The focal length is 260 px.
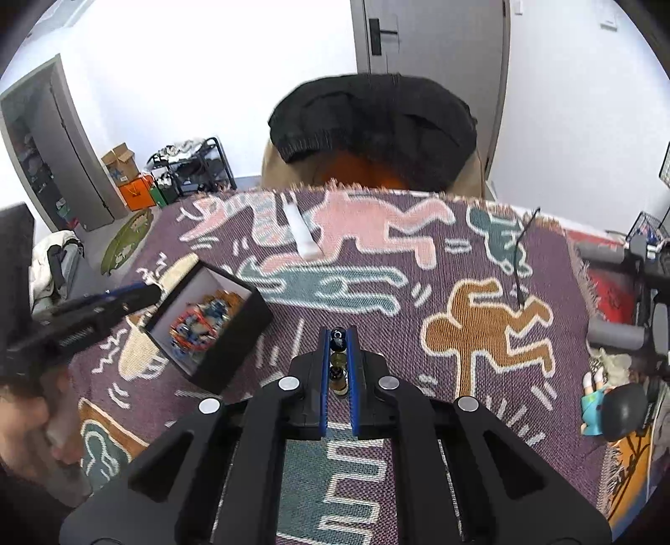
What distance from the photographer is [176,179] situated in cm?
160.1

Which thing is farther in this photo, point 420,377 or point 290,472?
point 420,377

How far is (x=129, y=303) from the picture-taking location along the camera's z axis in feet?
0.478

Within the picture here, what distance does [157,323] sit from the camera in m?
0.246

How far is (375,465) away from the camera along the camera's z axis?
18.2cm

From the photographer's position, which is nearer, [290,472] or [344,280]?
[290,472]

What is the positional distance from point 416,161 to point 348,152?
149 mm

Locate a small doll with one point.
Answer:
(606, 406)

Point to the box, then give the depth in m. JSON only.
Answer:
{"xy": [209, 323], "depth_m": 0.258}

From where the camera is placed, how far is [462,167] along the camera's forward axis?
1.551 ft

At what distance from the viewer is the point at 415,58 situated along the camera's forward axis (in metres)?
1.014

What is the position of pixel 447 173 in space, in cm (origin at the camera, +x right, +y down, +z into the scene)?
(23.3, -19.9, 47.8)

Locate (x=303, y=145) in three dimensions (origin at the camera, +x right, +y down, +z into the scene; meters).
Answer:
(-0.066, -0.250, 0.479)

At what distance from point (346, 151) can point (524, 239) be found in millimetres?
397

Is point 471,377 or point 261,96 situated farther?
point 261,96

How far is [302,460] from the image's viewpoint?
189 millimetres

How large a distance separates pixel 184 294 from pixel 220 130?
5.713 ft

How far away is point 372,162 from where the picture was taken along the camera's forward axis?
1.803 ft

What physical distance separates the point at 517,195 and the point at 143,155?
9.423ft
